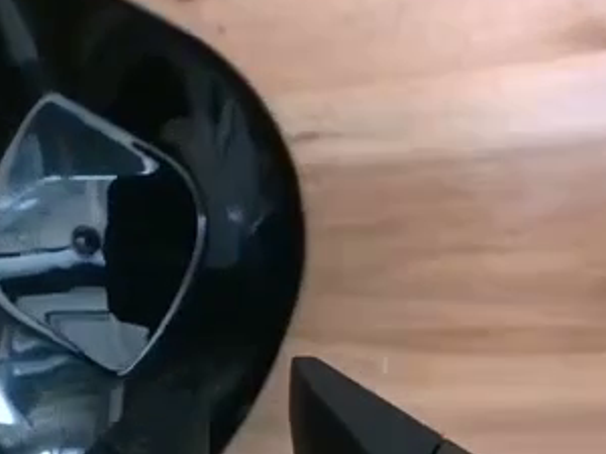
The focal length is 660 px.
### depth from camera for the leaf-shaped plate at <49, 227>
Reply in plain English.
I'd say 119 mm.

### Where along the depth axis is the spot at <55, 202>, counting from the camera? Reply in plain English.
It's 118 mm away.

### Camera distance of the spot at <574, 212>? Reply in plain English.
120 mm from the camera.

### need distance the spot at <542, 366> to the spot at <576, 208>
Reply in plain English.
Approximately 29 mm.

